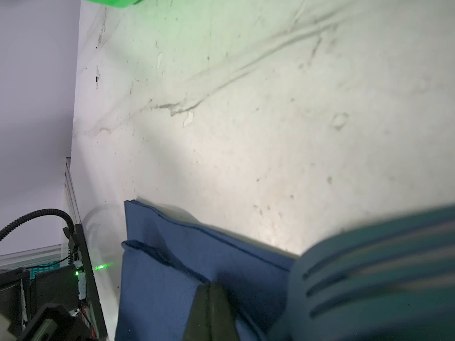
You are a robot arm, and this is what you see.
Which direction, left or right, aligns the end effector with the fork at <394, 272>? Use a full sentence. To reach the fork at <394, 272>, the hand has to go right.
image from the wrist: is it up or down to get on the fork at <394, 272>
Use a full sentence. In the gripper's camera frame, the direction toward the fork at <394, 272> is up.
